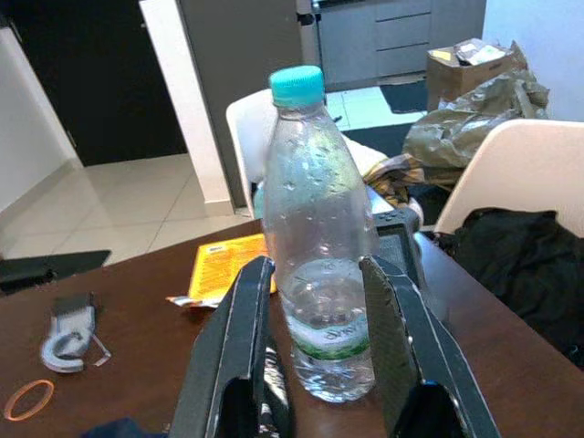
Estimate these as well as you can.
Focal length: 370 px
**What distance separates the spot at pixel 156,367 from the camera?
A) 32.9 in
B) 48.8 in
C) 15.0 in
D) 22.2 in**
C

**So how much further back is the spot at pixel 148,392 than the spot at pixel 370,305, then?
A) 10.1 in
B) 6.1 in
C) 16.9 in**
A

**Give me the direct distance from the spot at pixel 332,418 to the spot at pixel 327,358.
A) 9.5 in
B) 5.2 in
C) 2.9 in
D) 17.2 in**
C

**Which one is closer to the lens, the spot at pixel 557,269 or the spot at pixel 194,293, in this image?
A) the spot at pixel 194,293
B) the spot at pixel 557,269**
A

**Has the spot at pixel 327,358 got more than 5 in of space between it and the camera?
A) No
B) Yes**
B

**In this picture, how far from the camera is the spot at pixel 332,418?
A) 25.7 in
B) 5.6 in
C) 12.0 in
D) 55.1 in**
C

